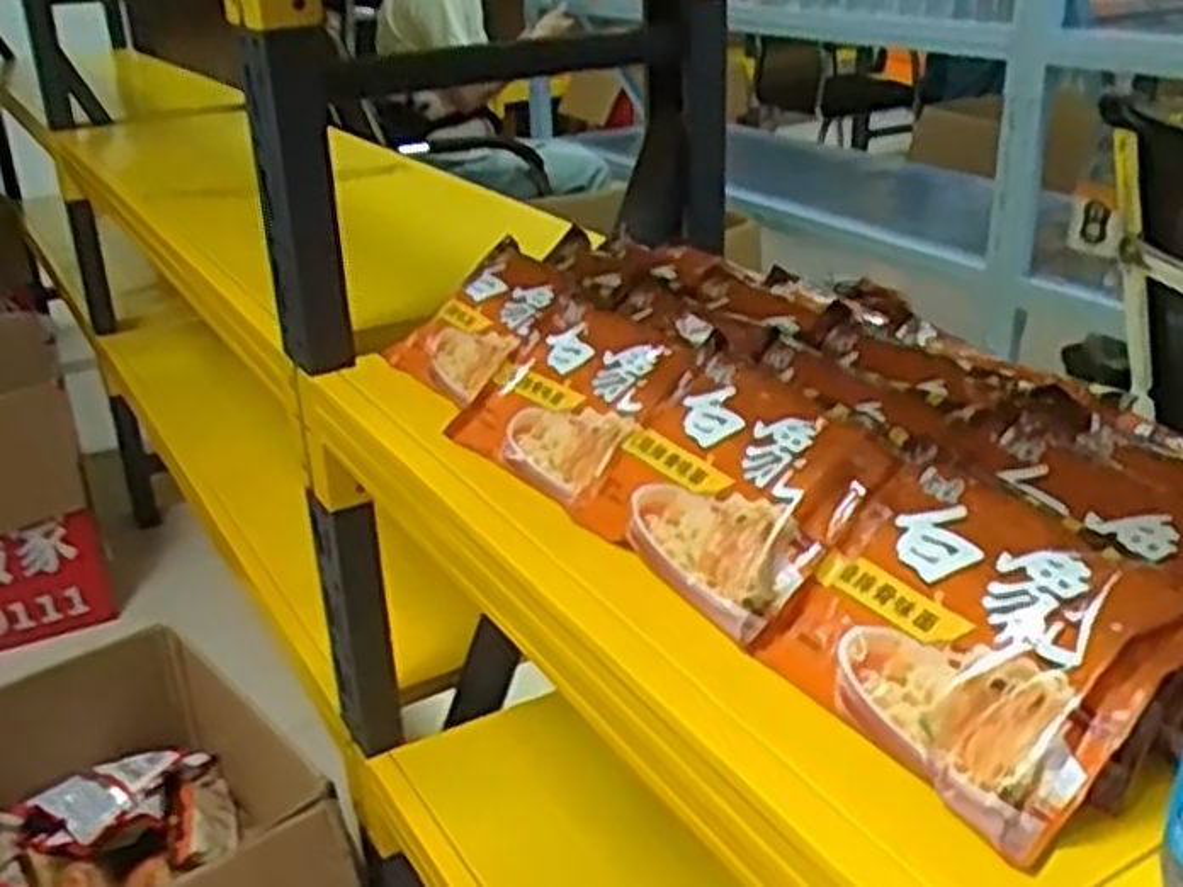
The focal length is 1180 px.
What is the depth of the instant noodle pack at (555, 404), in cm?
75.9
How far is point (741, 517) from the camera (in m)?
0.61
